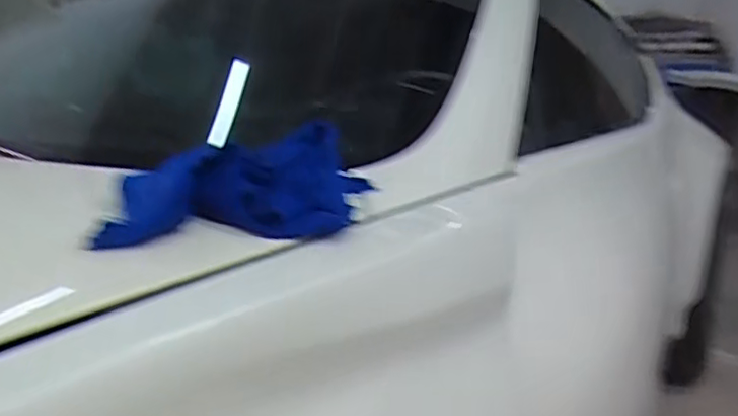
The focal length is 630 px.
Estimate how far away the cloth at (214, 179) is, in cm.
52.6
